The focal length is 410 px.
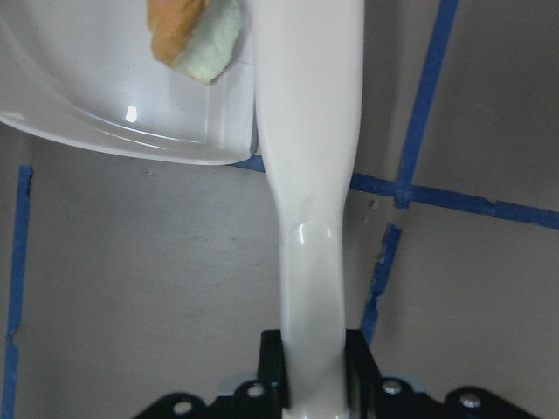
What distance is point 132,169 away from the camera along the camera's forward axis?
25.2cm

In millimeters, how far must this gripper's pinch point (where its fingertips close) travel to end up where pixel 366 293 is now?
107

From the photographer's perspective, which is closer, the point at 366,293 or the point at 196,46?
the point at 196,46

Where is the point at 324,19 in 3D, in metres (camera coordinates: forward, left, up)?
(0.135, -0.014, 0.063)

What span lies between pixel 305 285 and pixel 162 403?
0.057 meters

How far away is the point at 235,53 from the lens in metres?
0.234

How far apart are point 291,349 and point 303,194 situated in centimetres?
5.4

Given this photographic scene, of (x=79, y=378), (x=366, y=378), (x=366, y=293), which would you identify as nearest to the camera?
(x=366, y=378)

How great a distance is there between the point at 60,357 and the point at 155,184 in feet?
0.464

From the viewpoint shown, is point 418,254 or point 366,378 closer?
point 366,378

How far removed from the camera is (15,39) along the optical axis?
0.241 m

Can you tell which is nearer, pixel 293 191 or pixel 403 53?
pixel 293 191

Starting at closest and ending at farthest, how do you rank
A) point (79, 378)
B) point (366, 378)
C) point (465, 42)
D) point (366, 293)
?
point (366, 378)
point (465, 42)
point (366, 293)
point (79, 378)

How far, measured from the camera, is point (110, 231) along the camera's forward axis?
0.853 feet

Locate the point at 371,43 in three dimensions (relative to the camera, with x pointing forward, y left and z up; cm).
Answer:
(23.1, -5.1, 9.5)

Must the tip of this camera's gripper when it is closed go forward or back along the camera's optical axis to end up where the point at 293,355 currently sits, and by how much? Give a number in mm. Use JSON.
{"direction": "back", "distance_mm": 20}

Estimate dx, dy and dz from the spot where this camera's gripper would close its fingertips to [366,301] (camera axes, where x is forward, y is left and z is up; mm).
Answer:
(99, -42, -1)

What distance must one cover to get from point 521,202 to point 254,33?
191 mm

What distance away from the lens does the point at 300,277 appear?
14.0 centimetres

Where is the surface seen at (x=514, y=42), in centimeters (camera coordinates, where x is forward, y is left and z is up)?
(22.6, -13.0, 9.4)

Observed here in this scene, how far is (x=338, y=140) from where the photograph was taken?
0.453ft

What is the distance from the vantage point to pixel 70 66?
0.242 m

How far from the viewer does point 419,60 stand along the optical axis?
0.231 meters

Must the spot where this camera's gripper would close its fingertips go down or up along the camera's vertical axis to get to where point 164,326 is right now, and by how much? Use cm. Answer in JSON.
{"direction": "down", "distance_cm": 2.1}

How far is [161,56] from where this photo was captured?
0.763 feet

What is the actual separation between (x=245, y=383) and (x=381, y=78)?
18.4 centimetres

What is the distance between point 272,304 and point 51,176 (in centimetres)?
16.2
